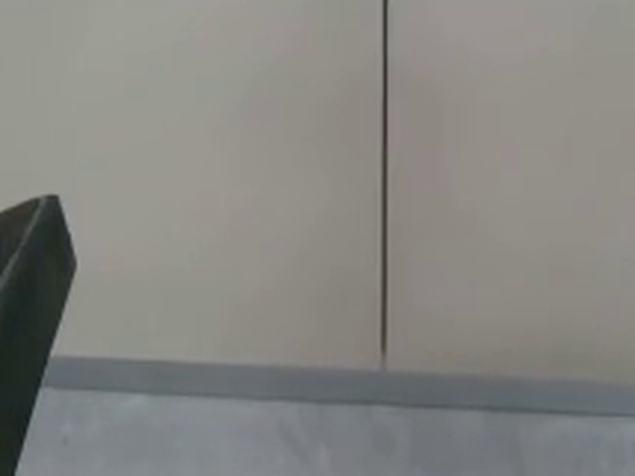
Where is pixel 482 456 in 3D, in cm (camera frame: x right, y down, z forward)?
(14.8, 19.6, 85.6)

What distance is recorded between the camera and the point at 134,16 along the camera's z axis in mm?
607

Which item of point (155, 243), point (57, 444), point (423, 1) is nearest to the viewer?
point (423, 1)

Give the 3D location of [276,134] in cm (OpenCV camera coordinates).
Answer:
(-2.9, -7.1, 65.8)

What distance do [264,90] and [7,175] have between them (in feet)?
0.68

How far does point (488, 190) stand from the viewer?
671mm

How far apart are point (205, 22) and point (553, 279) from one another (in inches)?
12.67

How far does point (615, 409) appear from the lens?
872 mm

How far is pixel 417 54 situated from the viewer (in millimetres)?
605

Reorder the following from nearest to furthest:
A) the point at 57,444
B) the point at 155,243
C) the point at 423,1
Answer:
1. the point at 423,1
2. the point at 155,243
3. the point at 57,444

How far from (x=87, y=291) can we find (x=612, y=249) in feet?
1.35

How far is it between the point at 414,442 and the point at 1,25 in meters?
0.50

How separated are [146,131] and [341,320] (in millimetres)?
224

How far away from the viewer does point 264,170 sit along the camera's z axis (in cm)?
67.8

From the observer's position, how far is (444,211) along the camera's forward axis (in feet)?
2.26

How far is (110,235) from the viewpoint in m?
0.73

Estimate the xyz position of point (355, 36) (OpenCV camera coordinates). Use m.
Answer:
(0.023, -0.125, 0.601)

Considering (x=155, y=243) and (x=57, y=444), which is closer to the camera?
(x=155, y=243)

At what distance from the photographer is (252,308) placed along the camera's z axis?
0.77 metres

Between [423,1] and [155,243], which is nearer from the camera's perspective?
[423,1]

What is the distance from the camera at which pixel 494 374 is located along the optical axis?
79.9cm

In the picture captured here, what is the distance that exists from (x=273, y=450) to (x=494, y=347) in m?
0.23
